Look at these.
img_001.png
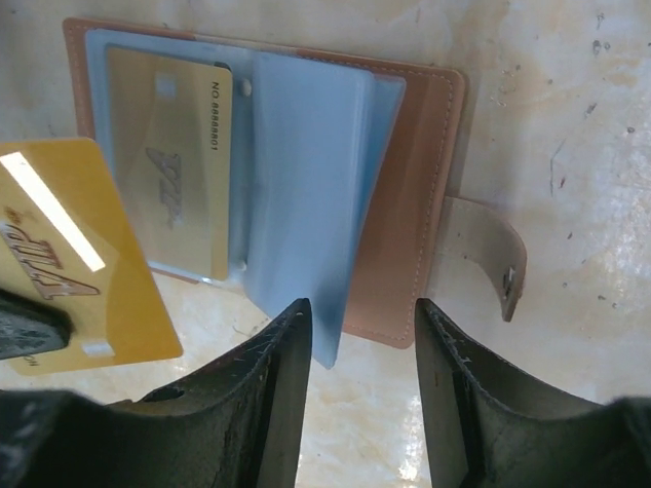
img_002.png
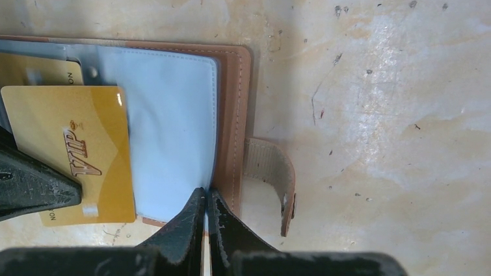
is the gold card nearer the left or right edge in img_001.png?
left

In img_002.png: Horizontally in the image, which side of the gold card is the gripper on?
right

